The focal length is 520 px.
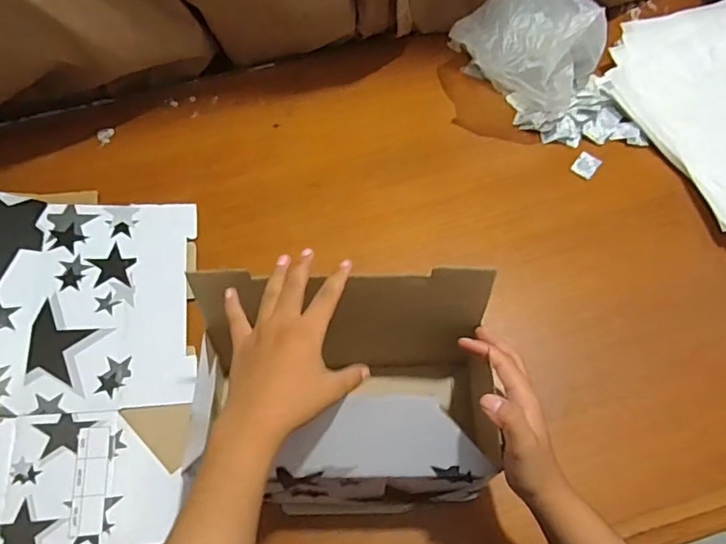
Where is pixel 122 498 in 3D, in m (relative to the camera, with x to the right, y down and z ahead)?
(-0.250, 0.235, 0.513)

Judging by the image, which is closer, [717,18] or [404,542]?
[404,542]

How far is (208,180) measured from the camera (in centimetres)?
73.9

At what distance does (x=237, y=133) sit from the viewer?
2.500ft

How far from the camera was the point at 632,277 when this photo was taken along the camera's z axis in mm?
634

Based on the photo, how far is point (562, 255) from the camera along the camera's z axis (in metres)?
0.659

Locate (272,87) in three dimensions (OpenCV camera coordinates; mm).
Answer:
(-134, -267, 793)

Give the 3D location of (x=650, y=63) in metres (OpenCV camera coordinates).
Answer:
(0.421, -0.302, 0.817)

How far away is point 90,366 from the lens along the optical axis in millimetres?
571

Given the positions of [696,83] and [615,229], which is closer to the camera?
[615,229]

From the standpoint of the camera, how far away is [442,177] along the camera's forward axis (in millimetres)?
715

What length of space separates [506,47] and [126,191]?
1.738ft

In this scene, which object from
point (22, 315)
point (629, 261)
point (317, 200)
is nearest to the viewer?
point (22, 315)

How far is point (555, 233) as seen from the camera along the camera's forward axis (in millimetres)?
673

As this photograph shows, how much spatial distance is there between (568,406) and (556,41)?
0.436 metres

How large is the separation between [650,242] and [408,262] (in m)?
0.291

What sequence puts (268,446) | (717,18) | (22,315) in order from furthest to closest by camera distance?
(717,18), (22,315), (268,446)

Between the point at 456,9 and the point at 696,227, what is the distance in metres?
0.439

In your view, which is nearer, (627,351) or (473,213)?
(627,351)

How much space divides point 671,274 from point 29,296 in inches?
29.58

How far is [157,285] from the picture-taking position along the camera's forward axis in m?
0.633

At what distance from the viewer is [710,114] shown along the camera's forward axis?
77.1 centimetres

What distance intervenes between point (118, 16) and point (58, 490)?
0.542 meters
